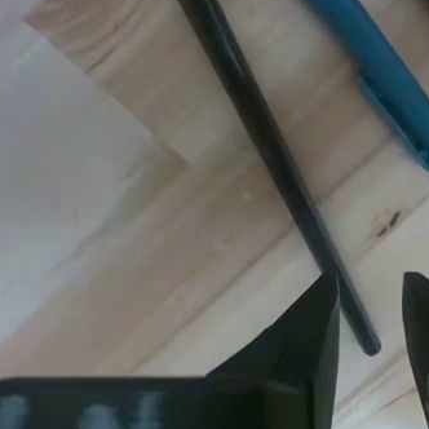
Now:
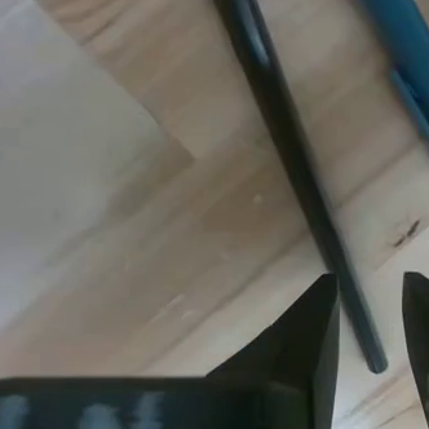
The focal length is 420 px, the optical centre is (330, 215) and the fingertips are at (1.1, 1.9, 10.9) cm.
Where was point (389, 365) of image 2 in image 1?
[383, 346]
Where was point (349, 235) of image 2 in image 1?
[333, 227]
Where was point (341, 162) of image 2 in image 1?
[319, 160]
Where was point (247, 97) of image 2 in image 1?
[230, 108]
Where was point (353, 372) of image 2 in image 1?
[350, 357]
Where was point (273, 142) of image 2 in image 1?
[256, 146]
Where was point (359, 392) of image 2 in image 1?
[359, 373]
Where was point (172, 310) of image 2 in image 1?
[178, 297]
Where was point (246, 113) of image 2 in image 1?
[230, 121]
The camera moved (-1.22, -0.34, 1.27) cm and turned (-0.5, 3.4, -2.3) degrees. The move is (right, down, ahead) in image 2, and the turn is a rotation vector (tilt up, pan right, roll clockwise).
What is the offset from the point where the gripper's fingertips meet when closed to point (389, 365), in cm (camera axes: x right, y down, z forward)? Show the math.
Match in image 1: (383, 346)
Lens distortion: small
Without the rotation = (383, 346) rotated by (0.5, -3.4, 2.3) degrees = (353, 343)
Parallax in x = 353 − 389 = -36 px
Pixels from centre = 353 − 330 = 23 px
Depth = (focal length × move right − pixels from centre × move ahead) ÷ parallax = (420 × (-1.22) − 23 × 1.27) ÷ (-36) = (-512.4 − 29.21) ÷ (-36) = -541.61 ÷ (-36) = 15.0 cm
Right of the camera = (x − centre x) × depth ÷ focal length = (389 − 330) × 15.0 ÷ 420 = 2.1 cm
Down from the camera = (y − centre y) × depth ÷ focal length = (365 − 215) × 15.0 ÷ 420 = 5.4 cm
From the fingertips = (right, down, depth) − fingertips = (2.1, 5.4, 15.0) − (1.1, 1.9, 10.9) = (1.0, 3.5, 4.1) cm
Between the fingers? no
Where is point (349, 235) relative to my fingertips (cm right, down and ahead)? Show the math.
Match in image 1: (333, 227)
Lens distortion: small
Without the rotation = (333, 227) rotated by (0.5, -3.4, 2.3) degrees = (308, 223)
Parallax in x = 308 − 349 = -41 px
Pixels from centre = 308 − 330 = -22 px
Depth = (focal length × move right − pixels from centre × move ahead) ÷ parallax = (420 × (-1.22) − (-22) × 1.27) ÷ (-41) = (-512.4 − (-27.94)) ÷ (-41) = -484.46 ÷ (-41) = 11.8 cm
Right of the camera = (x − centre x) × depth ÷ focal length = (349 − 330) × 11.8 ÷ 420 = 0.5 cm
Down from the camera = (y − centre y) × depth ÷ focal length = (235 − 215) × 11.8 ÷ 420 = 0.6 cm
From the fingertips = (right, down, depth) − fingertips = (0.5, 0.6, 11.8) − (1.1, 1.9, 10.9) = (-0.6, -1.3, 0.9) cm
Between the fingers? maybe
